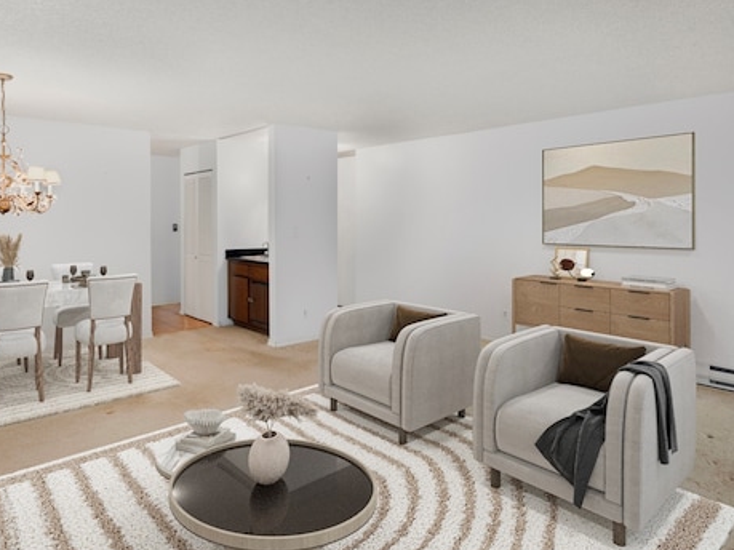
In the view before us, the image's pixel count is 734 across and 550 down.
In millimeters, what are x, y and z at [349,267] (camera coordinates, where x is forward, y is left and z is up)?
(8635, 292, 104)

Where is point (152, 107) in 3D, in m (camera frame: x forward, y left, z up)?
(5.06, 1.99, 1.54)

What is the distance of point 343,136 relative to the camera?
6894mm

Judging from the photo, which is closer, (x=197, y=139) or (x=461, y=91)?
(x=461, y=91)

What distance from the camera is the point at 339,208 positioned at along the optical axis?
8.82 meters

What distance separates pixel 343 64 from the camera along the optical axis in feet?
12.5

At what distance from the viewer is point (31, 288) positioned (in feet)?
13.0

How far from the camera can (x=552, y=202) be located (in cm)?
591

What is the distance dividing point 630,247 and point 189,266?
18.5 feet

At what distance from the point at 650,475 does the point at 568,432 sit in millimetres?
350

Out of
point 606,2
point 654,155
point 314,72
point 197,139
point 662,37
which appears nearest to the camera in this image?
point 606,2

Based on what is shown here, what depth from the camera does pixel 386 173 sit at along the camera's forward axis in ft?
25.1

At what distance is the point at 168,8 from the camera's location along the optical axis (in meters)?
2.79

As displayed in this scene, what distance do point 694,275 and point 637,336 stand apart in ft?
2.46

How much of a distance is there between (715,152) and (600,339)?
2.74 meters

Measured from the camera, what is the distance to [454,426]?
12.1ft

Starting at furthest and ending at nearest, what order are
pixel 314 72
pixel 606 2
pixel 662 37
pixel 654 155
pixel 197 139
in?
pixel 197 139, pixel 654 155, pixel 314 72, pixel 662 37, pixel 606 2

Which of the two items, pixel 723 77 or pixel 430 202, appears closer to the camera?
pixel 723 77

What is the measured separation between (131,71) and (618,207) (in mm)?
4425

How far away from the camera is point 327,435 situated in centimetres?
348

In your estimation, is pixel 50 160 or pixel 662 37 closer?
pixel 662 37

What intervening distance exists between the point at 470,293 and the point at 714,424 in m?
3.15

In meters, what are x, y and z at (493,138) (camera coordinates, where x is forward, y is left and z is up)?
(6.41, -1.42, 1.55)
